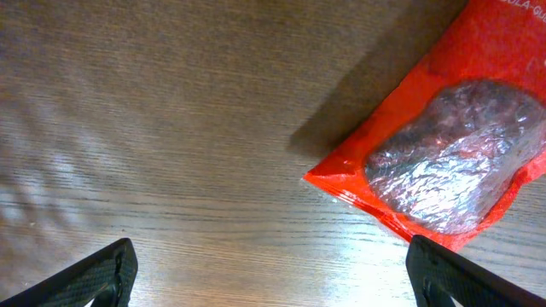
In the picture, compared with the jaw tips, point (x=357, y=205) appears higher.
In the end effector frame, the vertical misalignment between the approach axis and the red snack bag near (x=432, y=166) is 1.0 cm up.
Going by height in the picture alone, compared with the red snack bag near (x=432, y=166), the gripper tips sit lower.
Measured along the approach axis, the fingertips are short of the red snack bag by 4.2 cm.
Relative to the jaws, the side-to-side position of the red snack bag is 7.5 cm right.
